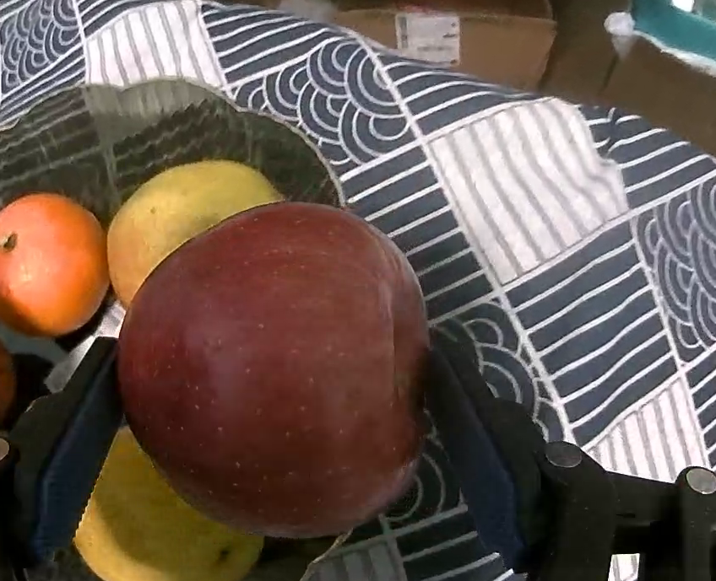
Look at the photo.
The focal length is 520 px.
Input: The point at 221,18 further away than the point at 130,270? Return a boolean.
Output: True
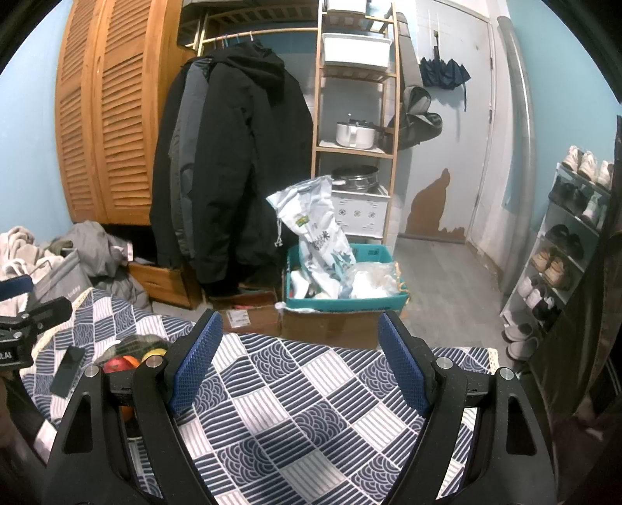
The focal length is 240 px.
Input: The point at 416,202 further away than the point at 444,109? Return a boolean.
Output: True
